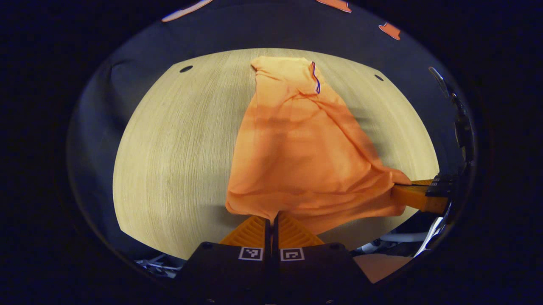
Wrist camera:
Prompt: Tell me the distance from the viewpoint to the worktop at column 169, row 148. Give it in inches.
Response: That's 8.3 inches.

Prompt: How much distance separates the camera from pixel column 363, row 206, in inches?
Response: Close to 6.4 inches.

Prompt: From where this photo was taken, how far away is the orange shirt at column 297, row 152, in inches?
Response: About 8.1 inches from the camera.

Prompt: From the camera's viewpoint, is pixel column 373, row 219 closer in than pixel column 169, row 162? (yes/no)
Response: yes

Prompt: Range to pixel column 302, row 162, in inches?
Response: It's 7.9 inches away.

